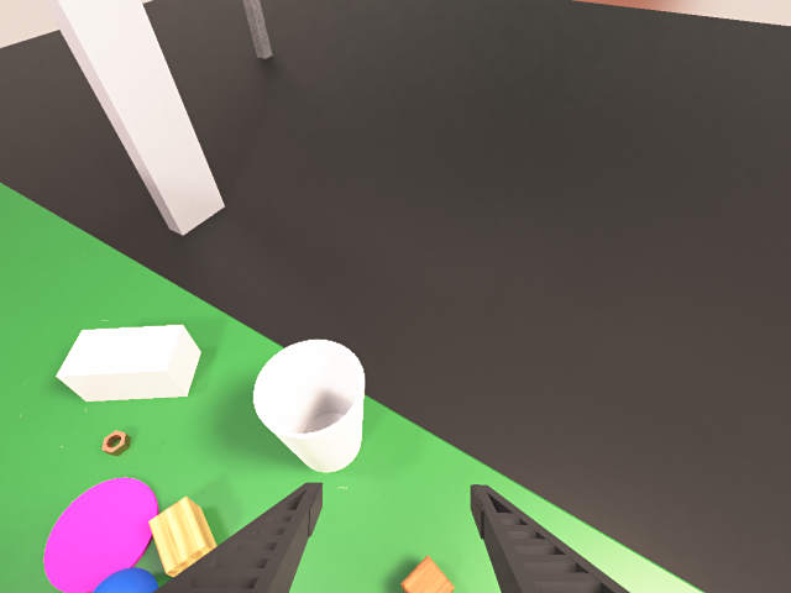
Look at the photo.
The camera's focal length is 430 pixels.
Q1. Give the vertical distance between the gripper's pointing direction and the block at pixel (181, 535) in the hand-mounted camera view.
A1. down: 0.107 m

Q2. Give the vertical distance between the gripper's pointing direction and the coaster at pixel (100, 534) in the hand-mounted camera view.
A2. down: 0.121 m

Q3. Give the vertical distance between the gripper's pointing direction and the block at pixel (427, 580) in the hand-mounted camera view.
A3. down: 0.128 m

